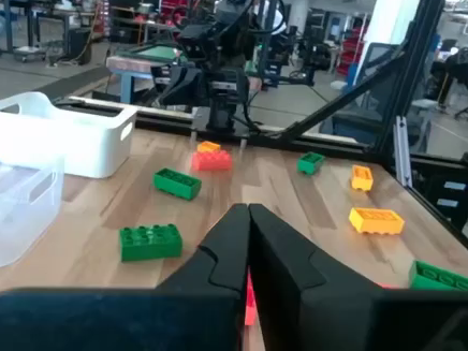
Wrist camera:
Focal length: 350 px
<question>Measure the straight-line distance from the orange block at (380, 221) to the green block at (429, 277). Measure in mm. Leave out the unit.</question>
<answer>113</answer>
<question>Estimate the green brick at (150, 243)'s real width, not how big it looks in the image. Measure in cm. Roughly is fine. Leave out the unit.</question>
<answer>3</answer>
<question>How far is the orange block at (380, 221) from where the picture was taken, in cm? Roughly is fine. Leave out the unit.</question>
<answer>47</answer>
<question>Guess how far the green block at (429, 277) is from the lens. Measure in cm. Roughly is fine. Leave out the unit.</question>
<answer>37</answer>
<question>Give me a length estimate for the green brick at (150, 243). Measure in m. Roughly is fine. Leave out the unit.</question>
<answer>0.06</answer>
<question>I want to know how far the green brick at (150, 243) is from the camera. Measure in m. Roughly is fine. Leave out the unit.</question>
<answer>0.36</answer>
